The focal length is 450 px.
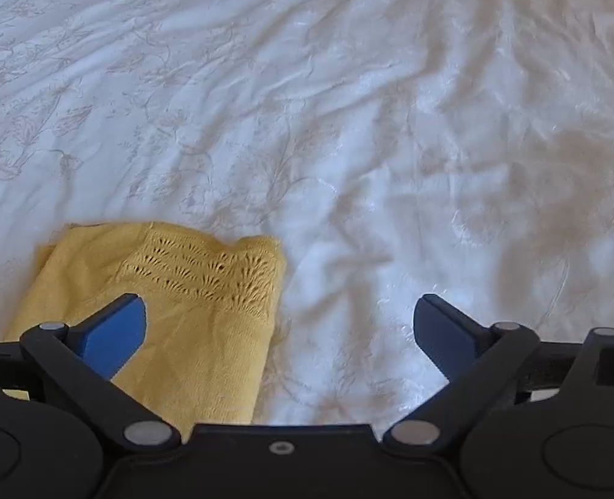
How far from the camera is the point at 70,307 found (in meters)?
0.335

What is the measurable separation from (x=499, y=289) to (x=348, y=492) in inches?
12.95

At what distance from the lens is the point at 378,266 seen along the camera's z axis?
36.6 centimetres

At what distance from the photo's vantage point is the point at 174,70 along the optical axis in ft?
1.823

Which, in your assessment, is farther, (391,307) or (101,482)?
(391,307)

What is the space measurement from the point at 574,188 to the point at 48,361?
1.357ft

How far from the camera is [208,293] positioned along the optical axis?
0.326m

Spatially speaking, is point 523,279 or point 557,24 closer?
point 523,279

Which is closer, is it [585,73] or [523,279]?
[523,279]

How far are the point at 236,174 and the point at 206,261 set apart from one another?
12.4 cm

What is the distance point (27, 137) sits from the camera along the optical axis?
0.482 metres

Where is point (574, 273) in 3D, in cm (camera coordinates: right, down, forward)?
(21.6, 2.5, 31.7)

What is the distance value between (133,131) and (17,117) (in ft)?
0.653

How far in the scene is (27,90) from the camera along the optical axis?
1.773 feet

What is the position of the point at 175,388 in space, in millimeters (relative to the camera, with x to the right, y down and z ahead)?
(-84, 92, 274)

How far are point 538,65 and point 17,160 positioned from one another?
717 mm

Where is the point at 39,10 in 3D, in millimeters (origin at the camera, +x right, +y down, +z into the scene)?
(-553, -479, 707)

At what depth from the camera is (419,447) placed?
0.057 m

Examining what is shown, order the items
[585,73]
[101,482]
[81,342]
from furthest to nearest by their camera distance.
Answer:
[585,73] → [81,342] → [101,482]

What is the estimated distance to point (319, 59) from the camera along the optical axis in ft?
1.813

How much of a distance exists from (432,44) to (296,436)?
25.59 inches

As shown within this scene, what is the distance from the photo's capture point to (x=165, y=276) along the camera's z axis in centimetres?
34.6

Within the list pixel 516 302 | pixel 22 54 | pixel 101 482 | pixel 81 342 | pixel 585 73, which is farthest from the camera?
pixel 22 54
